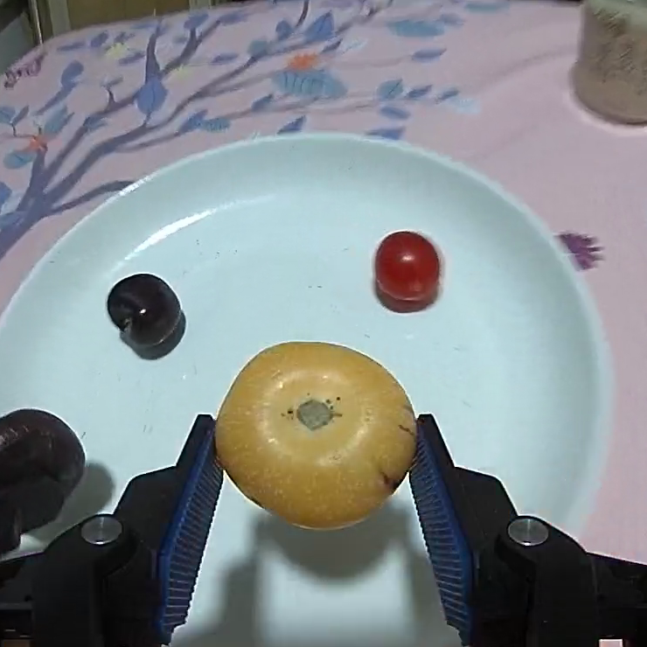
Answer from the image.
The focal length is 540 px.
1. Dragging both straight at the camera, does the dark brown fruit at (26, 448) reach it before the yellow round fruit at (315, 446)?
no
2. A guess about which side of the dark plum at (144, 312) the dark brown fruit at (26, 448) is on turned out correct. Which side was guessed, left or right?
left
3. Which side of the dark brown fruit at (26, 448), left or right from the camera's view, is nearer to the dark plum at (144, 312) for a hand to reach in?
right
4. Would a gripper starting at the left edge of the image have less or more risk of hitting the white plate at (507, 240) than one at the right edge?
less
